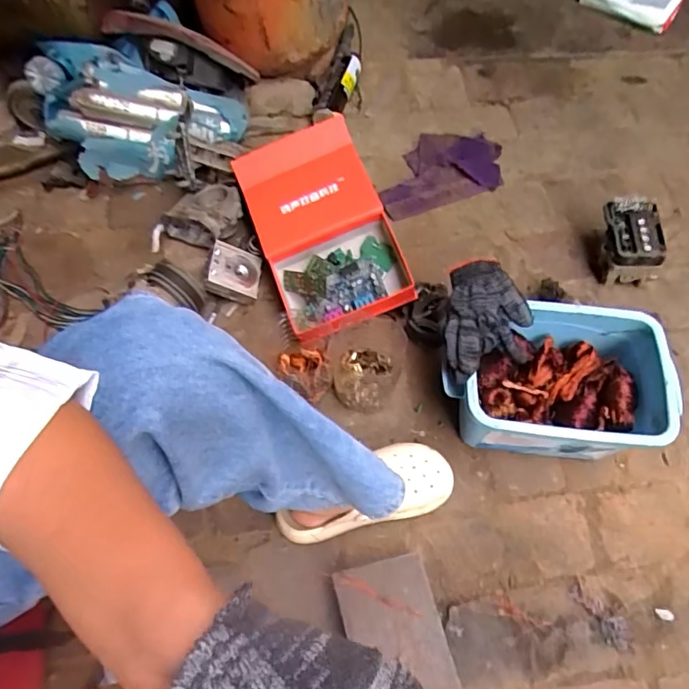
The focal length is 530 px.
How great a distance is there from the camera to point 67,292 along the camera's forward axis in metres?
0.953

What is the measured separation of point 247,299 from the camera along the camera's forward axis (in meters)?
0.935

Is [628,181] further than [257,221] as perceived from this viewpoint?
Yes

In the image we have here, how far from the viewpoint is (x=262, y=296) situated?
3.102 feet

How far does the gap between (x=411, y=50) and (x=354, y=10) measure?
0.611ft

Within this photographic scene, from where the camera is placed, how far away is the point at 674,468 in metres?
0.795

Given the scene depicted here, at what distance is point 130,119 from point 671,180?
1.015 metres

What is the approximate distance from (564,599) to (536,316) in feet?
1.281

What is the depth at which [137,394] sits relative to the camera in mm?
343

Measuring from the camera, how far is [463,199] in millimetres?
1035

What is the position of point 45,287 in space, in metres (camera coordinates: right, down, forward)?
(-0.542, -0.101, 0.946)

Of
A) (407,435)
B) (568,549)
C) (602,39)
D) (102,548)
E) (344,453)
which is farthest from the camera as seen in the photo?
(602,39)

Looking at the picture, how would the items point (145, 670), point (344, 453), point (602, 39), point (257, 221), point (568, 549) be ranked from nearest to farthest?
point (145, 670) < point (344, 453) < point (568, 549) < point (257, 221) < point (602, 39)

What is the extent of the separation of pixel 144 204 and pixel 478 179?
649 mm

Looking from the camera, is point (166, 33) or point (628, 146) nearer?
point (166, 33)

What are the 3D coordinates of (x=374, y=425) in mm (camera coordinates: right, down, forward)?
(47, 131, 846)

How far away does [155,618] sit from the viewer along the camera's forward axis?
193 millimetres

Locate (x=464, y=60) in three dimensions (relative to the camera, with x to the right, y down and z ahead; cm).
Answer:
(26.0, -61.6, 121.2)

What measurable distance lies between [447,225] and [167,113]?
559mm

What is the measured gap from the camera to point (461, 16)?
3.720ft

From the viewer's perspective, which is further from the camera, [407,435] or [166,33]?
[166,33]

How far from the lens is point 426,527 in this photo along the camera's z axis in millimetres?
766

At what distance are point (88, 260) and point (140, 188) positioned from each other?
0.180 metres
